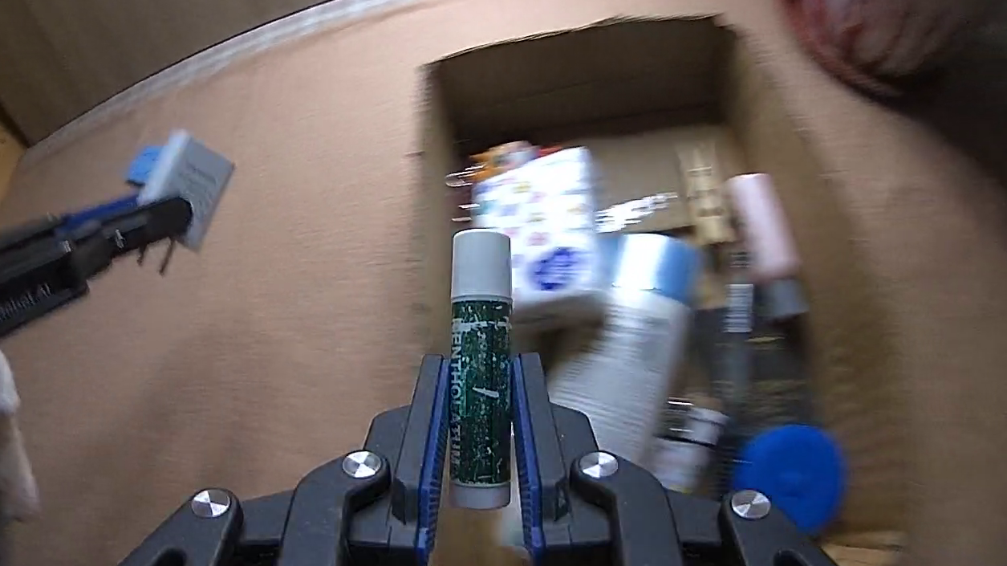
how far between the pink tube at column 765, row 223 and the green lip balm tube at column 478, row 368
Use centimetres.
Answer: 16.5 cm.
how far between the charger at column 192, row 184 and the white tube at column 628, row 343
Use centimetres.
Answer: 20.5 cm.
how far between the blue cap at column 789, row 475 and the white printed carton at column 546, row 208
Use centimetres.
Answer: 15.5 cm.
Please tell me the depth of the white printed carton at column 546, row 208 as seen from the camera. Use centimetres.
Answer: 20.8 cm.
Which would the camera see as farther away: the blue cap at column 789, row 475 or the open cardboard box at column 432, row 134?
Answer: The open cardboard box.
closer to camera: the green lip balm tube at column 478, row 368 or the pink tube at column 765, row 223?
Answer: The green lip balm tube.
